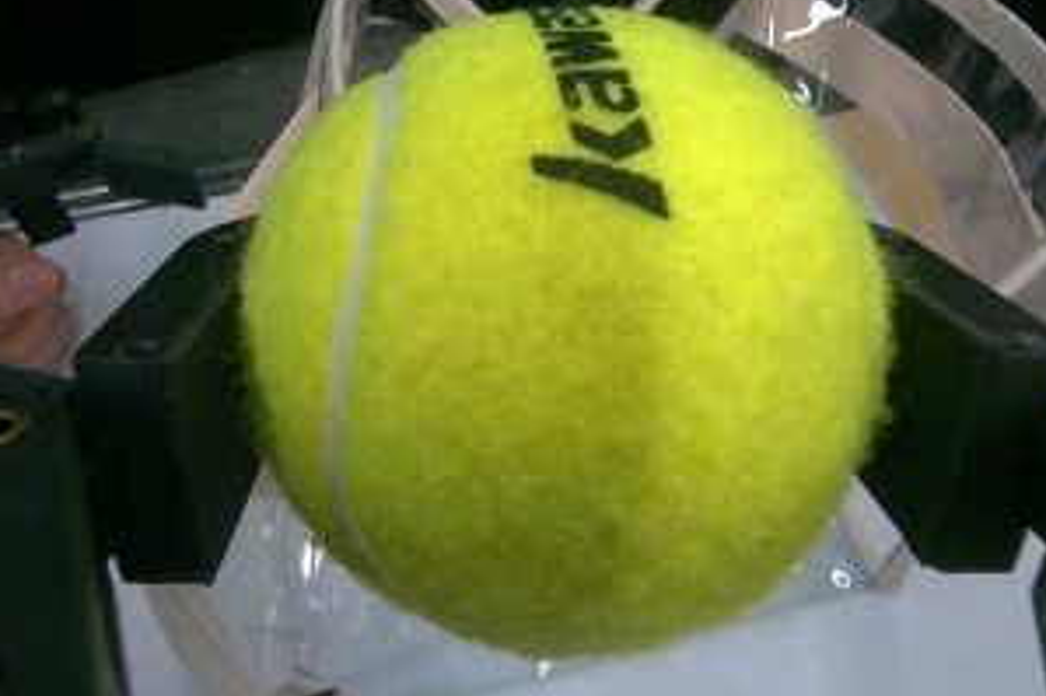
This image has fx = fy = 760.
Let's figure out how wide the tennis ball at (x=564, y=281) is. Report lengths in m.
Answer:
About 0.065 m across.
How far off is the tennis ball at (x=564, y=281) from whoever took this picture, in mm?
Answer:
That's 62 mm.
